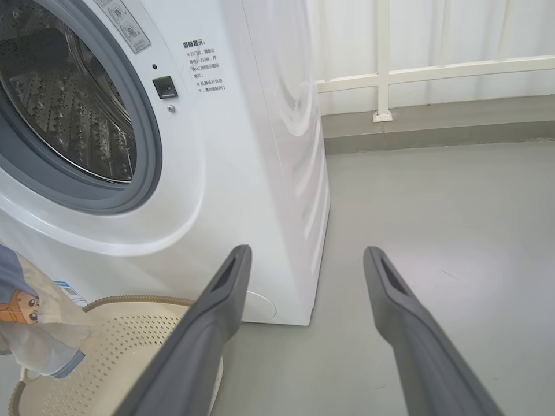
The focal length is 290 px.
Give me the depth of the spot at pixel (516, 46).
A) 18 inches
B) 34 inches
B
If you measured from the camera, how much farther would the white railing at (478, 69) be than the spot at pixel (171, 67)?
A) 24 inches
B) 48 inches
A
How far away from the viewer does the spot at pixel (159, 392) sit?
A) 3 inches
B) 8 inches
C) 5 inches
D) 2 inches
D
Say the depth of the spot at pixel (291, 283).
A) 18 inches
B) 37 inches
A
Does the spot at pixel (344, 68) appear deeper in the image than the spot at pixel (413, 207)?
A) Yes
B) No
A
Depth of the spot at pixel (134, 56) from the viewer?
A) 5 inches
B) 12 inches
C) 8 inches
B
Any idea how far the spot at pixel (516, 46) is from the spot at pixel (413, 207)?
A) 27 inches
B) 48 inches
C) 86 inches
D) 155 inches
A
